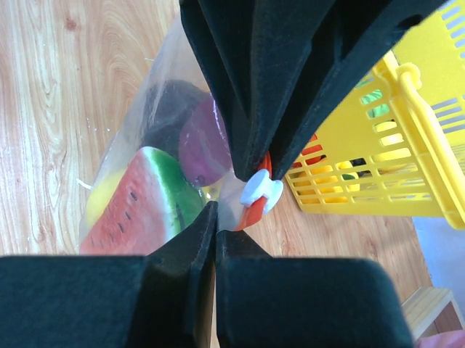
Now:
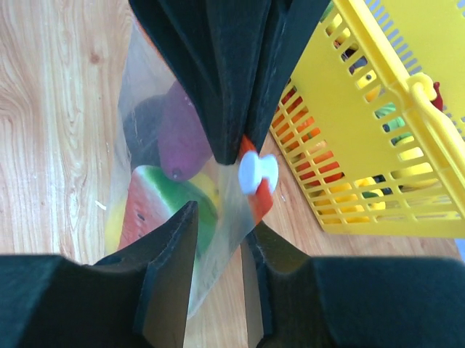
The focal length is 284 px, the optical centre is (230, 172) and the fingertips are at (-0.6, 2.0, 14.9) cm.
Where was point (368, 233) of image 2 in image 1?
[340, 213]
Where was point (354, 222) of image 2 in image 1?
[331, 202]
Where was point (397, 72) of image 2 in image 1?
[388, 63]
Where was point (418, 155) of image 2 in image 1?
[399, 141]
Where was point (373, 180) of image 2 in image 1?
[350, 163]
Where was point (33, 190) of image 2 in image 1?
[7, 166]
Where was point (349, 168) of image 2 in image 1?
[332, 151]
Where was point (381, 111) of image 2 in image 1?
[368, 97]
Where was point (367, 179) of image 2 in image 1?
[344, 162]
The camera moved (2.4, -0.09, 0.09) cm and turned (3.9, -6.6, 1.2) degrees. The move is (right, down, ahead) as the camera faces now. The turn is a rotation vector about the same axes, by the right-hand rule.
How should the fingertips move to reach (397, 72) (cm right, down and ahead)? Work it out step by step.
Same point in image 1: (388, 63)
Lens distortion: small
With the camera's turn undone = (388, 63) rotated by (-3.9, 6.6, -1.2) degrees = (427, 74)
Shift in x = 427 - 397 = 30 px
Pixels from centre = 427 - 230 = 197 px
Depth = (focal length * move right - pixels from centre * move ahead) / shift = (284 * 2.4 - 197 * 0.09) / 30 = (681.6 - 17.73) / 30 = 663.87 / 30 = 22.1 cm
Right of the camera ~ 13.2 cm
Down from the camera ~ -7.9 cm
From the fingertips = (right, down, depth) - fingertips = (13.2, -7.9, 22.1) - (-0.6, 2.0, 14.9) = (13.8, -9.9, 7.2) cm
Between the fingers? no
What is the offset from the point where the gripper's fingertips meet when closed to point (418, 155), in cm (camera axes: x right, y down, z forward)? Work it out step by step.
Same point in image 1: (399, 141)
Lens distortion: small
With the camera's turn undone = (399, 141) rotated by (-3.9, 6.6, -1.2) degrees = (445, 155)
Shift in x = 445 - 418 = 27 px
Pixels from centre = 445 - 230 = 215 px
Depth = (focal length * move right - pixels from centre * move ahead) / shift = (284 * 2.4 - 215 * 0.09) / 27 = (681.6 - 19.35) / 27 = 662.25 / 27 = 24.5 cm
Right of the camera ~ 16.5 cm
Down from the camera ~ -1.5 cm
From the fingertips = (right, down, depth) - fingertips = (16.5, -1.5, 24.5) - (-0.6, 2.0, 14.9) = (17.1, -3.5, 9.6) cm
Between the fingers? no
